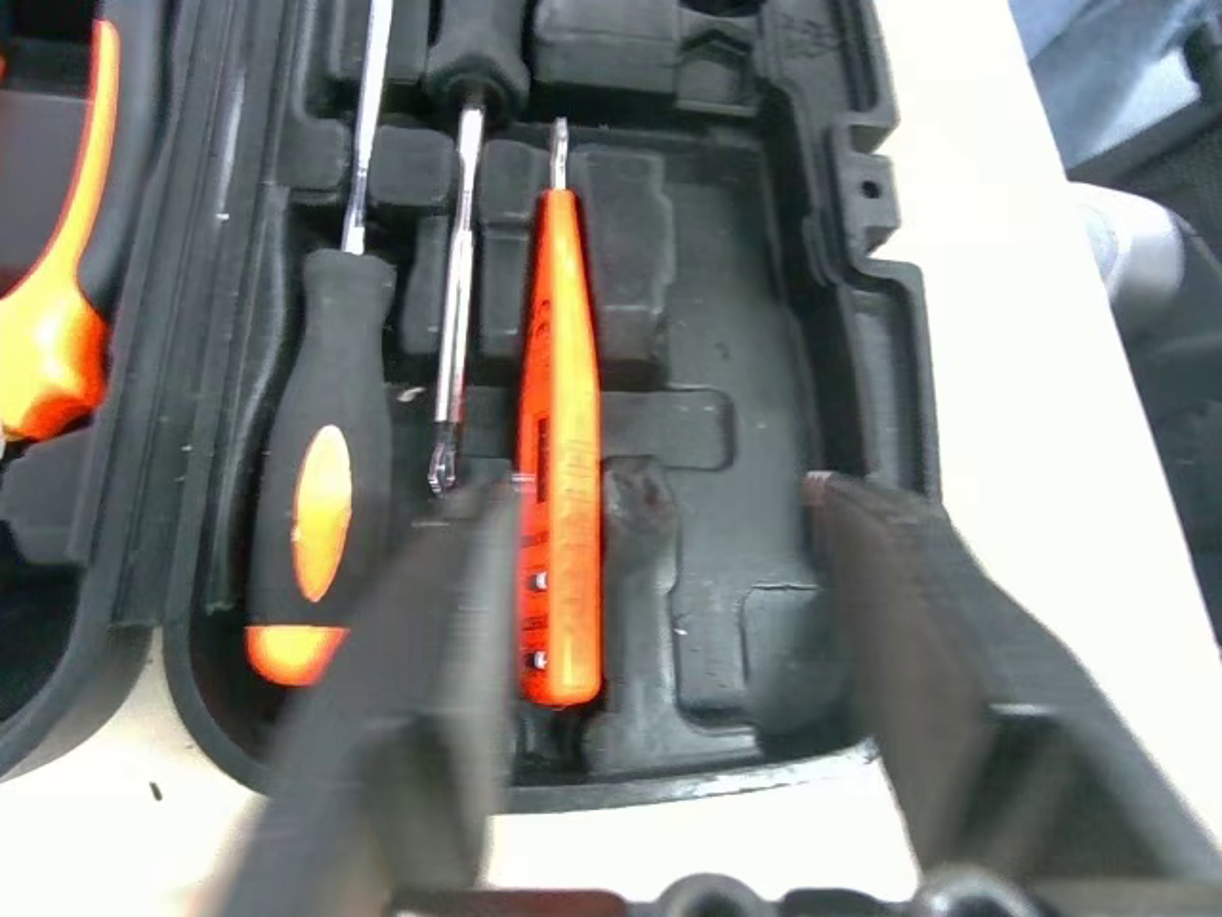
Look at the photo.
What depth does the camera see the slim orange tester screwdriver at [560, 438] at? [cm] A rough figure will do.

15

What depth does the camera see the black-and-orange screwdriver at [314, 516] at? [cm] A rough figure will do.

13

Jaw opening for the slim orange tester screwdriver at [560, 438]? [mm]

17

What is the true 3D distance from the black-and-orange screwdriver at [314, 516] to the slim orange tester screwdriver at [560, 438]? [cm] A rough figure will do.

5

